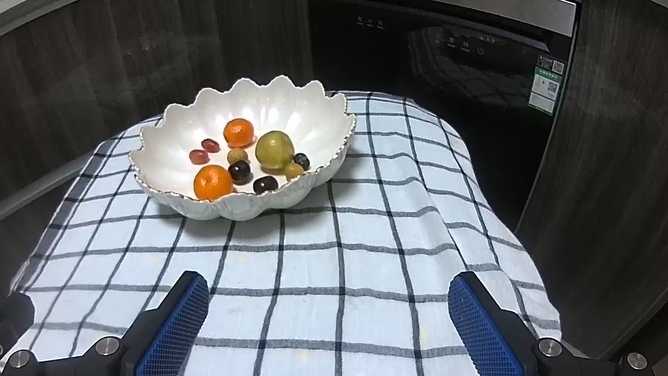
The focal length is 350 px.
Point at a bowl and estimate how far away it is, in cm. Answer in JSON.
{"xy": [318, 122], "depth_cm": 48.0}
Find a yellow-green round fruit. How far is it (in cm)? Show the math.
Location: (274, 150)
Endpoints: (261, 166), (287, 134)
Size in the image = √((287 − 261)² + (166 − 134)²) = 41 px
True size ≈ 4.9 cm
Depth = focal length × true size ÷ size in the image = 350 × 4.9 ÷ 41 = 41.8 cm
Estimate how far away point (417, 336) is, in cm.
25.0
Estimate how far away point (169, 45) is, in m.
0.63
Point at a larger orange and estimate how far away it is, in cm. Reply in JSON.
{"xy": [212, 183], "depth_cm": 36.7}
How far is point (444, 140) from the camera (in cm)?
46.3
